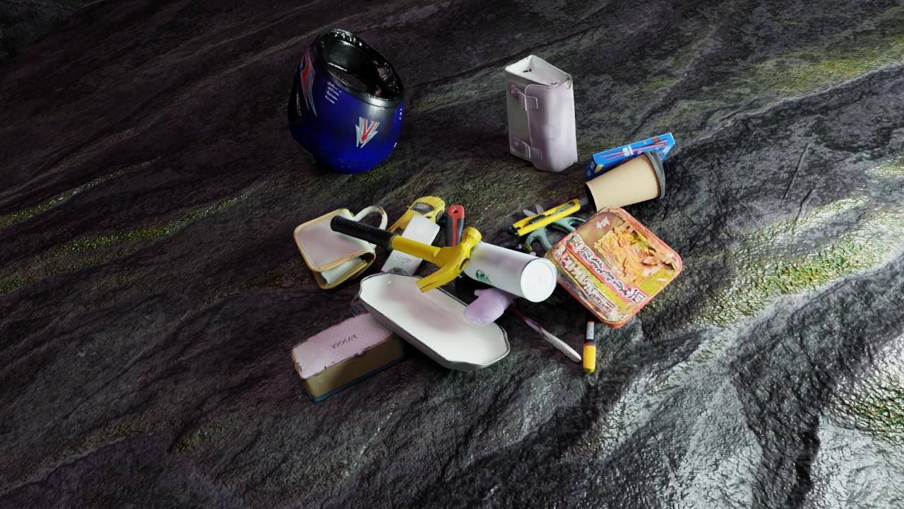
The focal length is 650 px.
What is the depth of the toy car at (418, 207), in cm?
125.0
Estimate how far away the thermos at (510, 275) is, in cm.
105.1
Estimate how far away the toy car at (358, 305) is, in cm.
112.7
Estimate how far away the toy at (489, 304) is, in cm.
104.5
